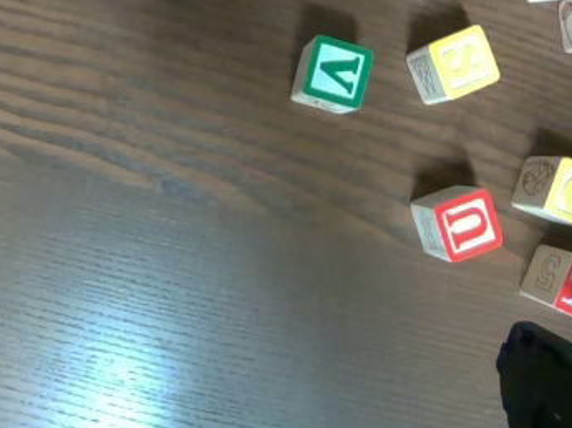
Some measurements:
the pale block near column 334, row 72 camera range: 26.3 centimetres.
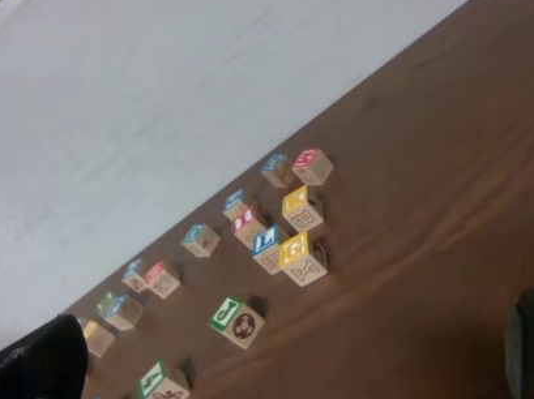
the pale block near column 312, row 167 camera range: 46.3 centimetres.
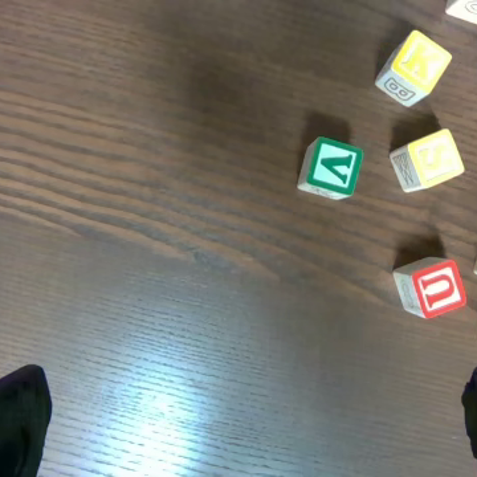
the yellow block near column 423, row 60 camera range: 26.6 centimetres.
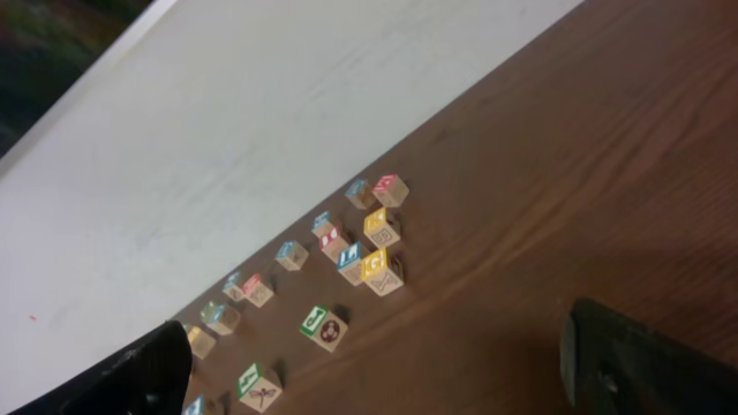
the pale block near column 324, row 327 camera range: 35.7 centimetres.
